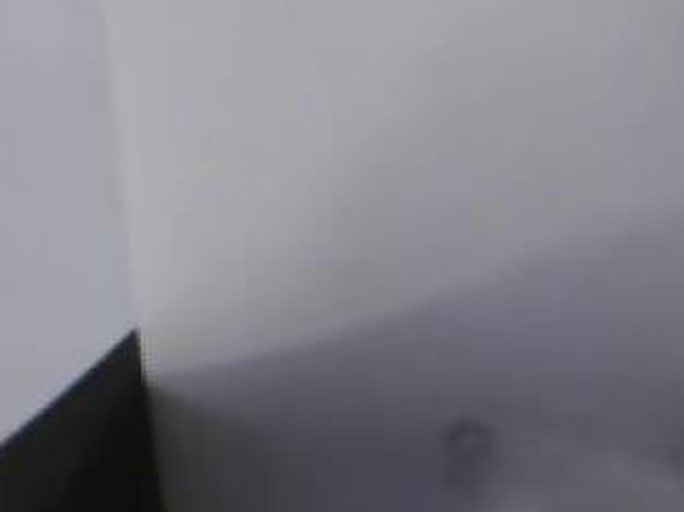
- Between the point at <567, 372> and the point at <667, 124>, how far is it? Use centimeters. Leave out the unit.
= 2.5
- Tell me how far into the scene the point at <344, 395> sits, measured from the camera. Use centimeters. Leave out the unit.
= 10.0
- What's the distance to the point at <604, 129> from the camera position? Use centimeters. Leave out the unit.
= 8.4
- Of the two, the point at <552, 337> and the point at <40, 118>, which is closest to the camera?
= point at <552, 337>
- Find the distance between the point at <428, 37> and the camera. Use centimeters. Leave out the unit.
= 8.4
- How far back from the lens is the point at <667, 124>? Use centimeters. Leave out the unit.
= 8.3
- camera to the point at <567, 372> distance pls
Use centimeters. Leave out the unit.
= 9.5
